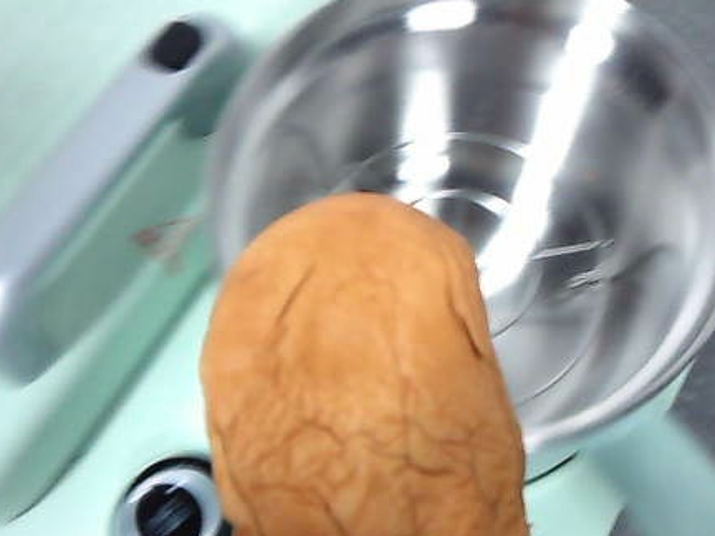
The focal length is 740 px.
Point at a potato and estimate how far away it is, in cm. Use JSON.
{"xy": [366, 478], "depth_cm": 9.7}
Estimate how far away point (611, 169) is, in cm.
24.5
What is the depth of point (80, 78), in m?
0.285
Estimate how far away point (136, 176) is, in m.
0.268
